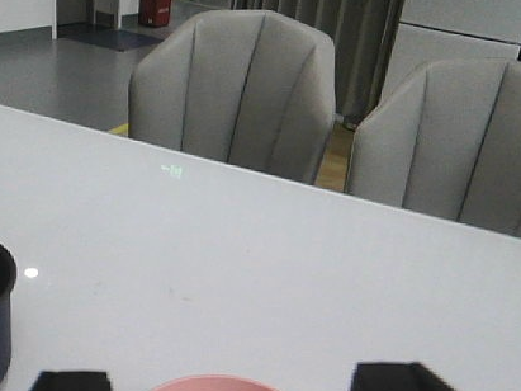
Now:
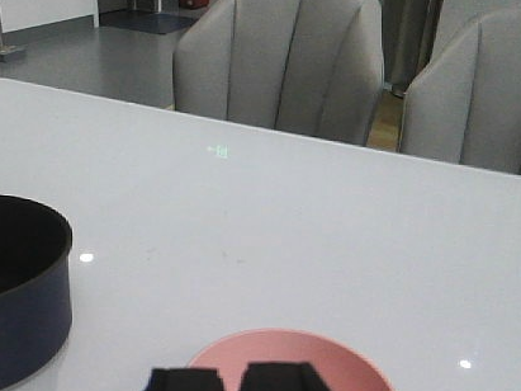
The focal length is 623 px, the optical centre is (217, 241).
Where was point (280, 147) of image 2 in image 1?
[232, 182]
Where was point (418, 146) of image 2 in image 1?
[365, 185]
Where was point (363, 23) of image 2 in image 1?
[317, 63]
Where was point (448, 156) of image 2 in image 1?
[392, 197]
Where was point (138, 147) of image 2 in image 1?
[90, 174]
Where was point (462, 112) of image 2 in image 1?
[406, 154]
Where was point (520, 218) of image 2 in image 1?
[456, 266]
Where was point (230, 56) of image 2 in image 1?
[187, 84]
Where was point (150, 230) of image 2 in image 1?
[97, 262]
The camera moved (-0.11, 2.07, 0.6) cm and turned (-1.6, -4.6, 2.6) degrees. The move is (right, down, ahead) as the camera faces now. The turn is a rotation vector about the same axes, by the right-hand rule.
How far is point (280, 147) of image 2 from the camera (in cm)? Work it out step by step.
In image 1: (232, 182)
Lens distortion: small
With the camera's turn undone = (232, 182) rotated by (1.6, 4.6, -2.6) degrees = (279, 162)
Shift in y = 162 − 147 = 15 px
Pixels from centre = 162 − 241 = -79 px
Depth = (focal length × move down − pixels from centre × move ahead) ÷ shift = (623 × 2.07 − (-79) × 0.6) ÷ 15 = (1289.61 − (-47.4)) ÷ 15 = 1337.01 ÷ 15 = 89.1 cm
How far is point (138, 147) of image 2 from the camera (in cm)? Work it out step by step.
In image 1: (90, 174)
Lens distortion: small
With the camera's turn undone = (90, 174) rotated by (1.6, 4.6, -2.6) degrees = (138, 162)
Shift in y = 162 − 147 = 15 px
Pixels from centre = 162 − 241 = -79 px
Depth = (focal length × move down − pixels from centre × move ahead) ÷ shift = (623 × 2.07 − (-79) × 0.6) ÷ 15 = (1289.61 − (-47.4)) ÷ 15 = 1337.01 ÷ 15 = 89.1 cm
